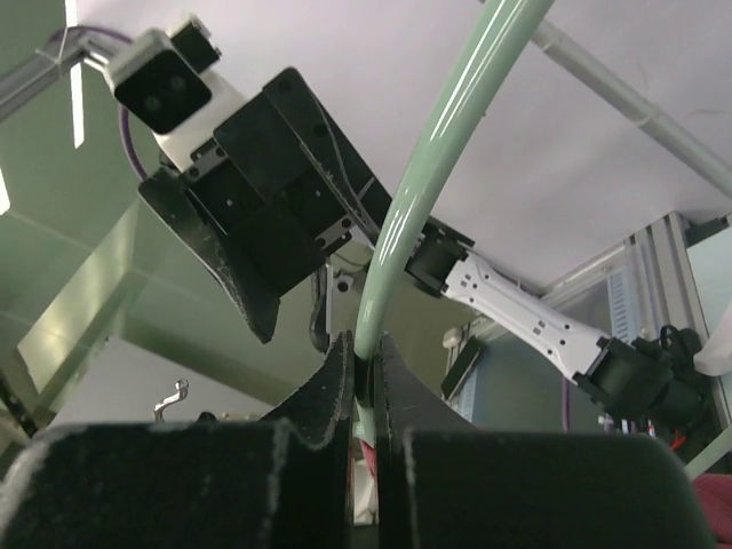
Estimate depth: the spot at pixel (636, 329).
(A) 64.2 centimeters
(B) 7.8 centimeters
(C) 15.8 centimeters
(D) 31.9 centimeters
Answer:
A
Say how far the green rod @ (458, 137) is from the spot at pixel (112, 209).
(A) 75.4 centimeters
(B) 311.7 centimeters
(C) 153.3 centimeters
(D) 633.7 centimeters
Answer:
C
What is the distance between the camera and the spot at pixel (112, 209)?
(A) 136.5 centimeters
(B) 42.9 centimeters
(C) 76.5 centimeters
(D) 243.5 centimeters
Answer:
A
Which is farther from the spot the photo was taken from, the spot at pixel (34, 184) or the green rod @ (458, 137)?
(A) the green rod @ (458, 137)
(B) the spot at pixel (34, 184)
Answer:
B
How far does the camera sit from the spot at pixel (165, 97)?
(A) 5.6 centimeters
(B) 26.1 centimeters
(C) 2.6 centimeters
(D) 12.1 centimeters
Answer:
B
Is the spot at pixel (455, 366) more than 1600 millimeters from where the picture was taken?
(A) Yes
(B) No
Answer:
B
